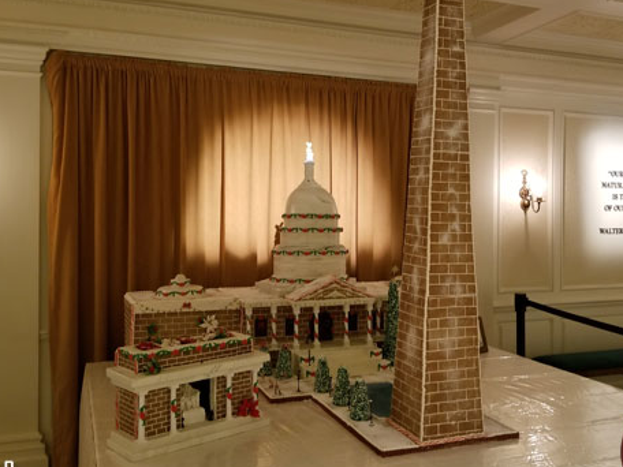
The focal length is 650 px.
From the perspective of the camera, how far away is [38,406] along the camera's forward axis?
4.47 m

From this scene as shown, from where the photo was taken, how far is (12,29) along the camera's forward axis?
430 centimetres

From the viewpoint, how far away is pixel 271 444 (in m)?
2.93

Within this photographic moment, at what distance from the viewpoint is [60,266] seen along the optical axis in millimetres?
4377

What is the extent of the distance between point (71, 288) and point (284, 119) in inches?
77.1

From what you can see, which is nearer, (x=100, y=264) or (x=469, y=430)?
(x=469, y=430)

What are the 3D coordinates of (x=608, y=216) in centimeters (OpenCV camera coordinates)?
(288, -17, 619)

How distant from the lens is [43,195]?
447 cm

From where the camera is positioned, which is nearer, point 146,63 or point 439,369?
point 439,369

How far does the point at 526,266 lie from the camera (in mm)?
5859

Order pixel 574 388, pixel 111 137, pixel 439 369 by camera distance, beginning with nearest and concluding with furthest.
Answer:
pixel 439 369, pixel 574 388, pixel 111 137

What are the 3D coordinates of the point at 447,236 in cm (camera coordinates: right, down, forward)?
(61, 2, 290)

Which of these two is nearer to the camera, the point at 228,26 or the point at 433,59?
the point at 433,59

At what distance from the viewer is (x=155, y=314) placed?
3687 millimetres

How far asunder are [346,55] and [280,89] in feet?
2.01

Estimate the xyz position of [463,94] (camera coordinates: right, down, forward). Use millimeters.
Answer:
(704, -640, 2962)

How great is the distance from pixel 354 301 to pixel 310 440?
1.34m

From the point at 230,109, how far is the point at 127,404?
2.62 metres

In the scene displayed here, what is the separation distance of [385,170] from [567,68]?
2100 millimetres

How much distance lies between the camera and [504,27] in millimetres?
5068

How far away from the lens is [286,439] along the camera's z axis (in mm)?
2986

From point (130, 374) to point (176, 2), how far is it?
2.88 metres

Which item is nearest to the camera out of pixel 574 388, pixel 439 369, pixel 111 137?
pixel 439 369
